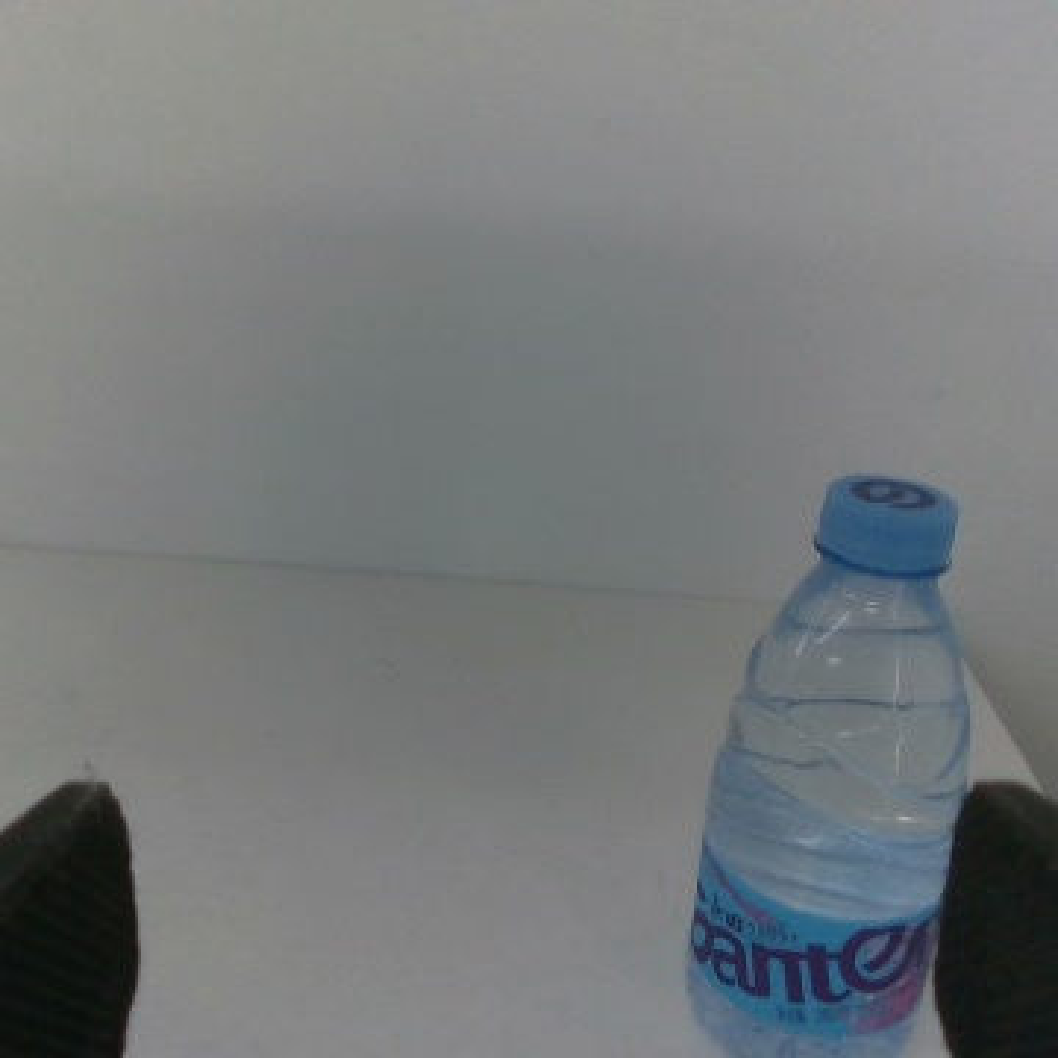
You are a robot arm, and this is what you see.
1. From the camera, how far is the blue cap?
31.1 centimetres.
2. From the camera, how far is the bottle?
32.8 centimetres.
3. Measured side to side, is the blue cap larger than 1.3 centimetres? Write 1 for yes and 0 for no.
1
